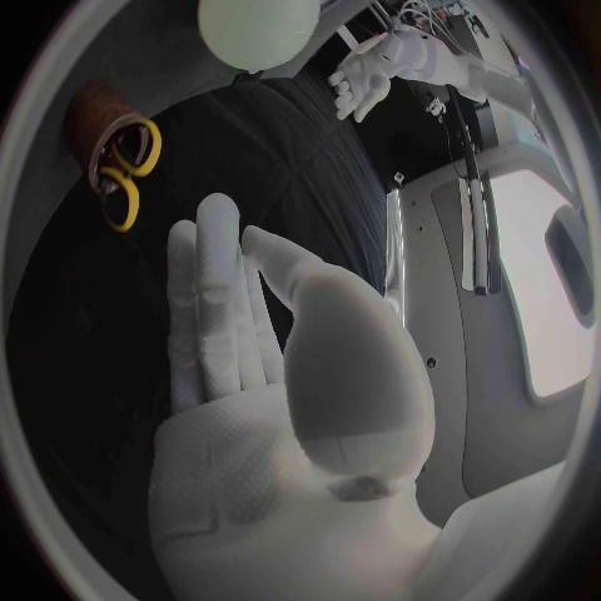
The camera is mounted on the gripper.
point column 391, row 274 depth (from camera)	172.9cm
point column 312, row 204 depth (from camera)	96.0cm
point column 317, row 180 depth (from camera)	103.3cm
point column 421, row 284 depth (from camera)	140.3cm
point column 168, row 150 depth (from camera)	42.2cm
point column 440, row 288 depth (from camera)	123.2cm
